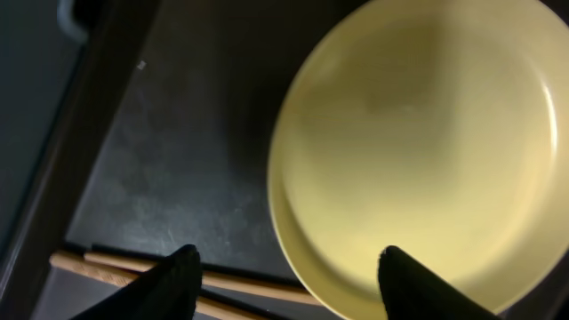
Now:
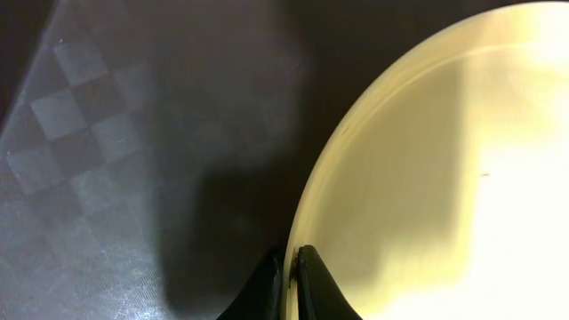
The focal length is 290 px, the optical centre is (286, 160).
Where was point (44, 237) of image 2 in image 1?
[168, 106]
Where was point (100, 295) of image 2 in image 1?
[199, 146]
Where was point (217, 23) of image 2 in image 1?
out of view
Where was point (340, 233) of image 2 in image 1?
[351, 121]
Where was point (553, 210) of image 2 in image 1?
[498, 122]
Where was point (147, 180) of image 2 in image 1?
[231, 75]
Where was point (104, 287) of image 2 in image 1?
[201, 141]
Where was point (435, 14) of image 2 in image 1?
out of view
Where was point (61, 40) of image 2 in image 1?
out of view
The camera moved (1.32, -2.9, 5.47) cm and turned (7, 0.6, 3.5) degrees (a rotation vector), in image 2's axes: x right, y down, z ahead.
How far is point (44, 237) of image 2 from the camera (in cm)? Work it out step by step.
Match in image 1: (168, 106)
Lens distortion: small
With the camera's turn undone = (168, 106) rotated by (-7, -0.6, -3.5) degrees = (164, 149)
Parallax in x = 164 − 44 = 120 px
Pixels from centre = 164 − 286 = -122 px
Depth = (focal length × move right − pixels from centre × move ahead) ÷ parallax = (290 × 1.32 − (-122) × 5.47) ÷ 120 = (382.8 − (-667.34)) ÷ 120 = 1050.14 ÷ 120 = 8.8 cm
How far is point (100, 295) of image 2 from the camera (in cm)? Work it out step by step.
Match in image 1: (199, 146)
Lens distortion: small
With the camera's turn undone = (199, 146) rotated by (-7, -0.6, -3.5) degrees = (196, 187)
Parallax in y = 187 − 295 = -108 px
Pixels from centre = 187 − 160 = 27 px
Depth = (focal length × move down − pixels from centre × move ahead) ÷ parallax = (290 × (-2.9) − 27 × 5.47) ÷ (-108) = (-841 − 147.69) ÷ (-108) = -988.69 ÷ (-108) = 9.2 cm
